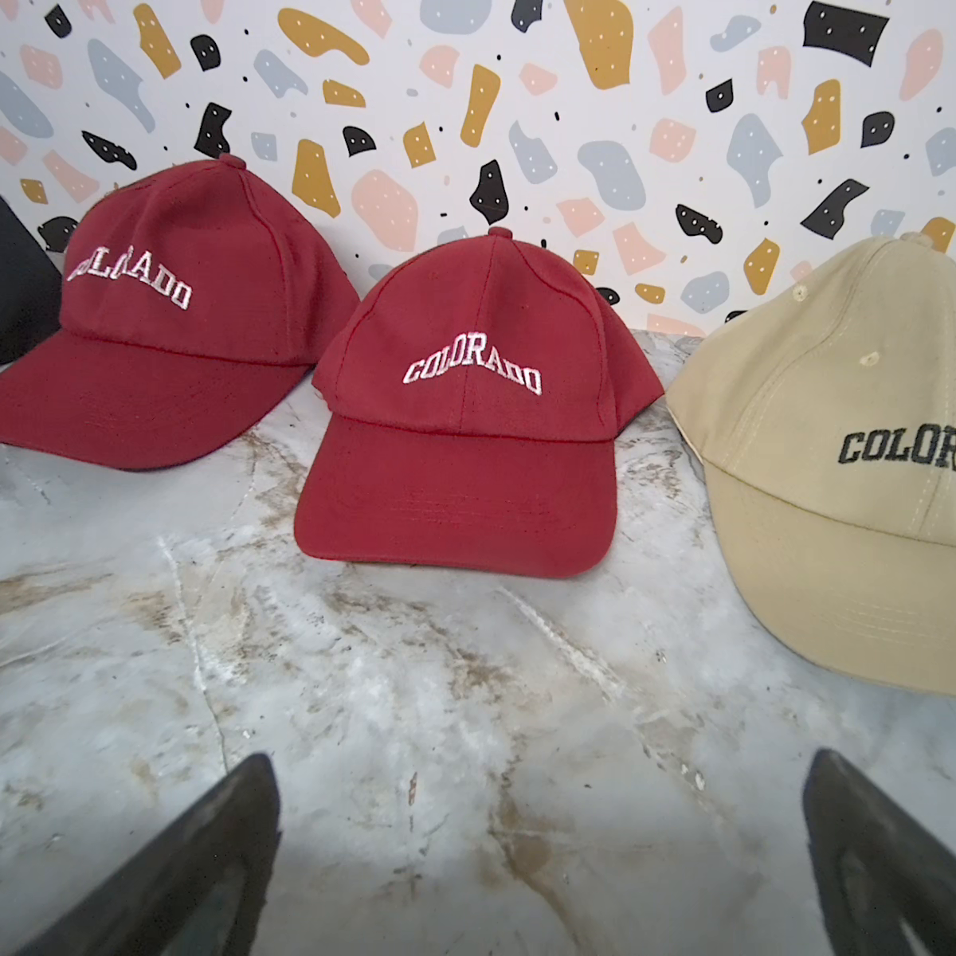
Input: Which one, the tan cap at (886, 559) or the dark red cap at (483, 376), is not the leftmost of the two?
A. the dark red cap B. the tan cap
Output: B
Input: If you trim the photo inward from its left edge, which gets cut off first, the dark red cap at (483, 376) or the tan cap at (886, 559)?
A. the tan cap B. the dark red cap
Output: B
